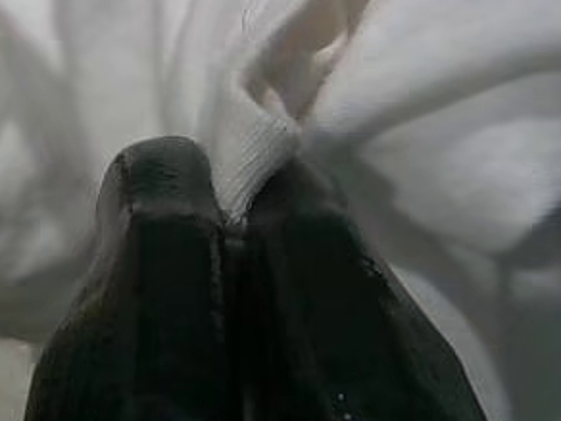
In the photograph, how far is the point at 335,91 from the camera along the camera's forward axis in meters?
0.100

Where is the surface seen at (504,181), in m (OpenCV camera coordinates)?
(0.030, -0.004, 0.110)

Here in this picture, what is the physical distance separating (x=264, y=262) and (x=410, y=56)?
43mm

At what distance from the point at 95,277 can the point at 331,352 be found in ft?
0.075

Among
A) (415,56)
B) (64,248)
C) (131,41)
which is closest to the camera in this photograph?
(415,56)

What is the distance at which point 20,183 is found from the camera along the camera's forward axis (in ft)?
0.670

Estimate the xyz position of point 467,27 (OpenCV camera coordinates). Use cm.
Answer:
(2.4, -2.4, 10.5)

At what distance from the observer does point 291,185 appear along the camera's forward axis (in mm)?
81

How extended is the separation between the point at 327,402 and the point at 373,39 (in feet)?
0.185

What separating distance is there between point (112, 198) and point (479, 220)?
55 millimetres

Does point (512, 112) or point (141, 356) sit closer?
point (141, 356)

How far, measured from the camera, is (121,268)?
2.65 inches

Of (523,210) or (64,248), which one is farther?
(64,248)

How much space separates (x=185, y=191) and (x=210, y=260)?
0.45 inches

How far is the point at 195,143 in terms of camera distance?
0.090 metres

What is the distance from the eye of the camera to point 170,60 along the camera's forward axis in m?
0.119

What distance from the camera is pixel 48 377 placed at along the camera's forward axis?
65 millimetres

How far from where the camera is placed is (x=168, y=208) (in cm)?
7.3

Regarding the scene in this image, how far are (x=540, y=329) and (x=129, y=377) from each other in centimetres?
10.9

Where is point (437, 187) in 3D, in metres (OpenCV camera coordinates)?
(0.021, -0.003, 0.109)

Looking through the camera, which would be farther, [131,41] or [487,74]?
[131,41]

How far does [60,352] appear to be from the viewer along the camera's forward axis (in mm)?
65

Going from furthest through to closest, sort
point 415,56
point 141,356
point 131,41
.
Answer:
point 131,41 > point 415,56 > point 141,356
